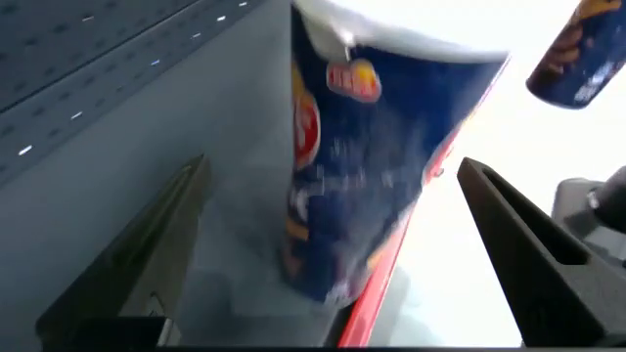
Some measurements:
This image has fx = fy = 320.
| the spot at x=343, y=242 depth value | 6.3 inches. |
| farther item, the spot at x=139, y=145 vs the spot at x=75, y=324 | The spot at x=139, y=145. |
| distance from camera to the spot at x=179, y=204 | 3.8 inches. |
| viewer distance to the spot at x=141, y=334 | 2.4 inches. |
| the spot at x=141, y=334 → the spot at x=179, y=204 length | 1.7 inches. |
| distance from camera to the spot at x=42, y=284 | 8.7 inches. |
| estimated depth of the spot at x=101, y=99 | 12.4 inches. |
